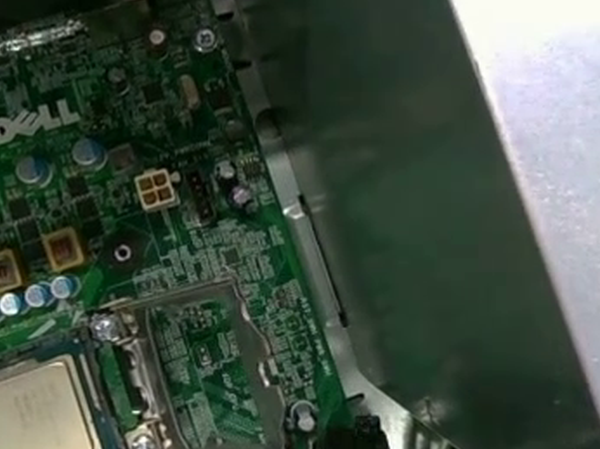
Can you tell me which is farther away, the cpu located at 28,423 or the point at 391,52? That's the cpu located at 28,423.
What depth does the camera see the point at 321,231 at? Depth: 21.6 cm.
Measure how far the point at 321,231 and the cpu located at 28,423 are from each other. Around 10.0 cm.
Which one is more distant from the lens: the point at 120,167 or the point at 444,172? The point at 120,167 sits farther back.
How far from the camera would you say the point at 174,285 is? Close to 21.0 cm.
